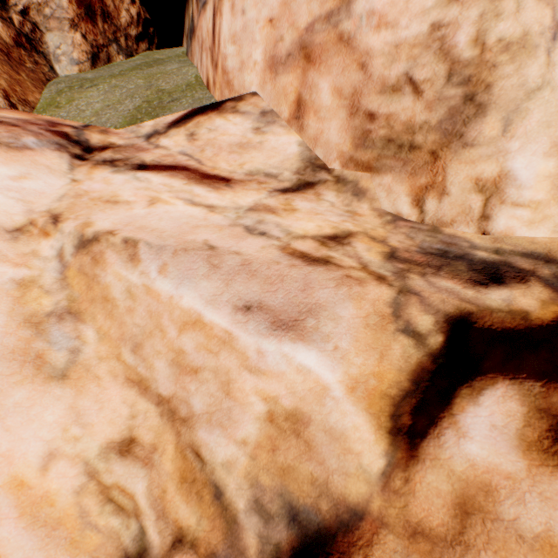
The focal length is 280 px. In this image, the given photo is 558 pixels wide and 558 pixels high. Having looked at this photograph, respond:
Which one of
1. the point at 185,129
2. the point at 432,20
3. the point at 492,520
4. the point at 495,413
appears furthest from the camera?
the point at 185,129

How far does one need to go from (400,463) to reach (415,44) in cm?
422

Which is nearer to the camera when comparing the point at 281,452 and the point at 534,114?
the point at 281,452

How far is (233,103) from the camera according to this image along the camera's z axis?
217 inches

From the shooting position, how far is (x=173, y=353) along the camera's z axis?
292cm

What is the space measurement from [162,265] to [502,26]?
413cm

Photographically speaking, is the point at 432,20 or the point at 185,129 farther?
the point at 185,129

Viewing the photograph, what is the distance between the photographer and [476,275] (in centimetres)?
275

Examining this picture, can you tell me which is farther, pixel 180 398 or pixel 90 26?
pixel 90 26

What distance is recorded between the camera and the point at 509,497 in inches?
63.7

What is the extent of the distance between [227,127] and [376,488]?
5566mm

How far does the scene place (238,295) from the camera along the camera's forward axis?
2.85 meters

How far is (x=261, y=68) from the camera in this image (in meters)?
5.37

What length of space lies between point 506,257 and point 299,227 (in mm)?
2185

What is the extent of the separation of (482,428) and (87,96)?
1127cm

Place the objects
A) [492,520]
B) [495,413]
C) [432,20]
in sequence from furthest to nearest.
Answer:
[432,20] → [495,413] → [492,520]

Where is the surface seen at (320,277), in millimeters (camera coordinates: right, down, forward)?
(400, -13, 2695)

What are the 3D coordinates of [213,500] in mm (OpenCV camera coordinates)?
(-525, 1771, 2227)

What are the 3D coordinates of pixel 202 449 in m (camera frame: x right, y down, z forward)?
(-0.69, 1.54, 2.52)

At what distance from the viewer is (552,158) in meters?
2.64

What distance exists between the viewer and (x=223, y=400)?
2.76 m

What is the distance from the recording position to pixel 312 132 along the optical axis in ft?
15.0

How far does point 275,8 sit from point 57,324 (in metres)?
5.95
